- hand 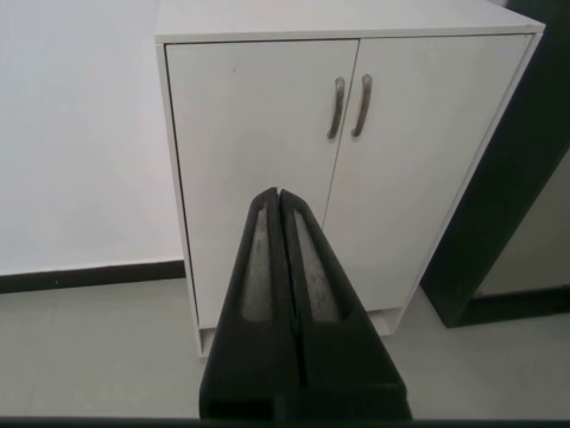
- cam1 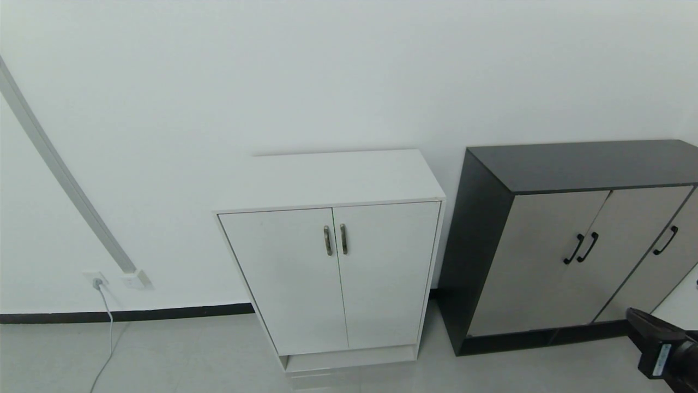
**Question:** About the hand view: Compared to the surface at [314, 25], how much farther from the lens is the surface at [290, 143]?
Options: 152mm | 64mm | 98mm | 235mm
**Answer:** 98mm

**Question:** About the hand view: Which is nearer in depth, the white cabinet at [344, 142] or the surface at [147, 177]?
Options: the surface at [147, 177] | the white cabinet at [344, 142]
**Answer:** the white cabinet at [344, 142]

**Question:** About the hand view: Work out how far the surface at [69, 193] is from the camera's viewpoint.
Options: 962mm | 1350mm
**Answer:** 962mm

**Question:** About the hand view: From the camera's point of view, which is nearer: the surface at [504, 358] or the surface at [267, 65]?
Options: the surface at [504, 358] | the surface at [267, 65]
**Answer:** the surface at [267, 65]

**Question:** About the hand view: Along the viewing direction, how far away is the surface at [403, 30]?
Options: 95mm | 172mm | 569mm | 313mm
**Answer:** 569mm

